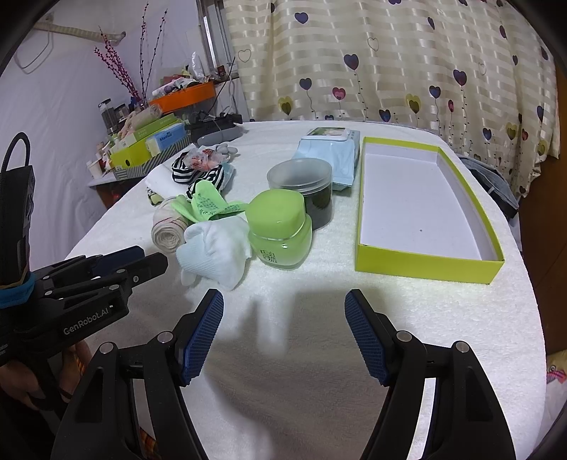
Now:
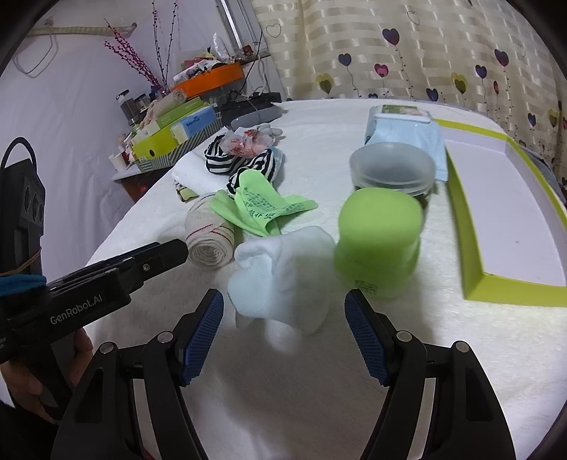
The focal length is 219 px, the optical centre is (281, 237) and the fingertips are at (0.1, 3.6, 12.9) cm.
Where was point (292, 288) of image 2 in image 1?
[216, 251]
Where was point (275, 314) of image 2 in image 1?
[205, 270]
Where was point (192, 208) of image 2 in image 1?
[158, 207]
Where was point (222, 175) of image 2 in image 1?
[183, 184]
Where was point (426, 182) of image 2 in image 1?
[320, 184]
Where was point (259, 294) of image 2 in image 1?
[195, 256]
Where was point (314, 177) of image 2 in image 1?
[254, 187]
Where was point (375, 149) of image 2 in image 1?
[290, 163]
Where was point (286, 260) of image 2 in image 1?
[213, 233]
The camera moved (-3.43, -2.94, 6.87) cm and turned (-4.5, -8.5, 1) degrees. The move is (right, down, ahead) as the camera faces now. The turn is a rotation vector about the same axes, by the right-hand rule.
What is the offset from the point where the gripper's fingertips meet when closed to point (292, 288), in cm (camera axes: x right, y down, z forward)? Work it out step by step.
In image 1: (216, 251)
Lens distortion: small
Corrected for the turn = (216, 251) rotated by (4.5, 8.5, -1) degrees = (250, 234)
Shift in y = 234 - 288 = -54 px
Pixels from centre = 234 - 237 = -3 px
Depth = (focal length * move down - pixels from centre * move ahead) / shift = (219 * (-2.94) - (-3) * 6.87) / (-54) = (-643.86 - (-20.61)) / (-54) = -623.25 / (-54) = 11.5 cm
Right of the camera = (x - centre x) * depth / focal length = (292 - 281) * 11.5 / 219 = 0.6 cm
Down from the camera = (y - centre y) * depth / focal length = (288 - 237) * 11.5 / 219 = 2.7 cm
Offset = (right, down, depth) - fingertips = (0.6, 2.7, 11.5) - (0.1, 3.6, 12.9) = (0.5, -0.9, -1.4) cm
Would the fingertips close on that exact spot? maybe
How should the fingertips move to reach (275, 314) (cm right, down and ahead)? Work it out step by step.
In image 1: (205, 270)
Lens distortion: small
Corrected for the turn = (205, 270) rotated by (4.5, 8.5, -1) degrees = (241, 253)
Shift in y = 253 - 314 = -61 px
Pixels from centre = 253 - 237 = 16 px
Depth = (focal length * move down - pixels from centre * move ahead) / shift = (219 * (-2.94) - 16 * 6.87) / (-61) = (-643.86 - 109.92) / (-61) = -753.78 / (-61) = 12.4 cm
Right of the camera ~ -0.4 cm
Down from the camera ~ 4.5 cm
Offset = (right, down, depth) - fingertips = (-0.4, 4.5, 12.4) - (0.1, 3.6, 12.9) = (-0.5, 0.9, -0.5) cm
Would the fingertips close on that exact spot? yes
